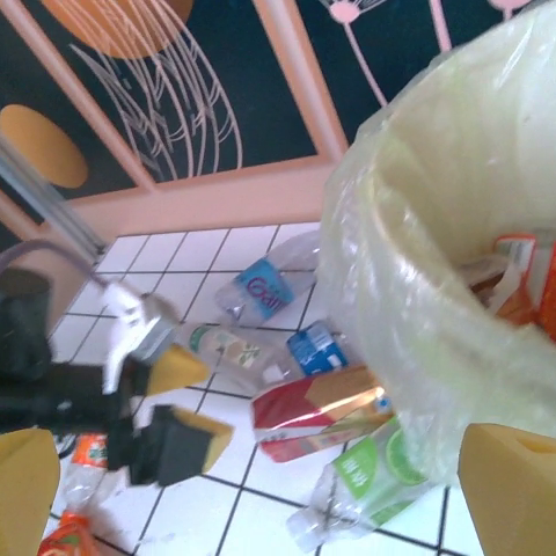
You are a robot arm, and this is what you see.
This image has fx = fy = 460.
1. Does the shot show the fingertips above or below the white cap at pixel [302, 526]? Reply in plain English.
In the shot, the fingertips are above the white cap at pixel [302, 526].
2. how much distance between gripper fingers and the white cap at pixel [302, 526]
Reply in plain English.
Something like 364 mm.
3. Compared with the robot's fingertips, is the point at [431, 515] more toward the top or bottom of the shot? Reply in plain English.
The point at [431, 515] is closer to the bottom edge than the robot's fingertips.
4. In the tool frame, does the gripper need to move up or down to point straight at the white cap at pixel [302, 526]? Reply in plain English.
The gripper should go down.
